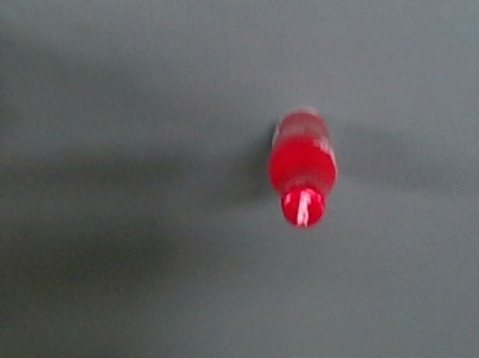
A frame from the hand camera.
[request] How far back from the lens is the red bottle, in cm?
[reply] 41.2
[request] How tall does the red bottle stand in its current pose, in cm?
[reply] 19.0
